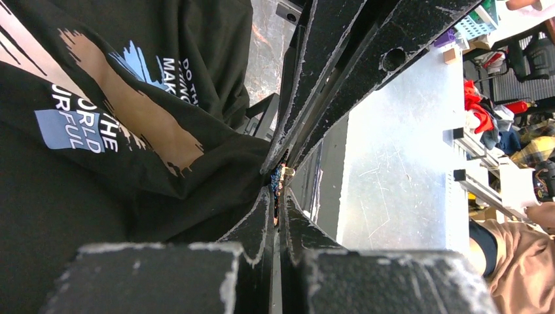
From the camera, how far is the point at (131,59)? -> approx. 271 mm
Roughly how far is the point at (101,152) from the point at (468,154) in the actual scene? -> approx. 859 mm
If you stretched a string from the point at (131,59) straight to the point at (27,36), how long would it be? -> approx. 75 mm
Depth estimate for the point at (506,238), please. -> approx. 906 mm
